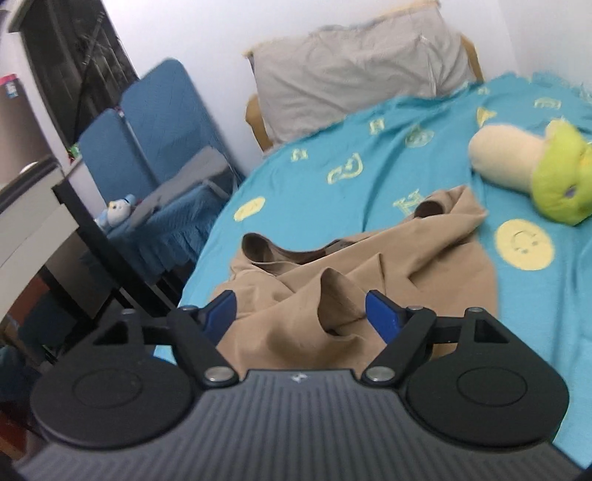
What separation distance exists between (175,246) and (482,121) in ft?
3.15

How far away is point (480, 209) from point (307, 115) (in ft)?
2.05

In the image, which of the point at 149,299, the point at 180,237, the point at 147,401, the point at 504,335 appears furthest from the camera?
the point at 180,237

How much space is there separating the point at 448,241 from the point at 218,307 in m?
0.19

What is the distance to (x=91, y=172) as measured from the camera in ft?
3.63

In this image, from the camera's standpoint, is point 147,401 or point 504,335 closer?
point 147,401

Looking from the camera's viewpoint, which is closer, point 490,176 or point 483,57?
point 490,176

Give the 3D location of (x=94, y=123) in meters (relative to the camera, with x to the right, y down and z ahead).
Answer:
(-1.037, -0.538, 1.012)

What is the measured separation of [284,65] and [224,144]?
0.49 metres

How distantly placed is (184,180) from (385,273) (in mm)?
884

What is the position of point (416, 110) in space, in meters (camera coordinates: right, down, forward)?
(0.273, -0.283, 0.566)

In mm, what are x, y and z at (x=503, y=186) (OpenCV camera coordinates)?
(255, -55, 275)

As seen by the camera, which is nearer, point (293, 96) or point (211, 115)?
point (293, 96)

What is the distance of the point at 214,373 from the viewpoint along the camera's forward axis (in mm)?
58

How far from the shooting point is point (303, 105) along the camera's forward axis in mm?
736

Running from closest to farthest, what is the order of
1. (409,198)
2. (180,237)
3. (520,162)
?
(520,162), (409,198), (180,237)

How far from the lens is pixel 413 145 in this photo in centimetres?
45.1

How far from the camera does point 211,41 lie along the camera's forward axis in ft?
2.75

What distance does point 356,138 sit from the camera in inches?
22.89

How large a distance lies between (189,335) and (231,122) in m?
1.10

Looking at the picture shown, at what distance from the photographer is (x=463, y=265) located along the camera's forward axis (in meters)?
0.20

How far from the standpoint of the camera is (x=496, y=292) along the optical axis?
0.17m

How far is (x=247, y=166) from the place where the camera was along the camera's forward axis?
1143 mm
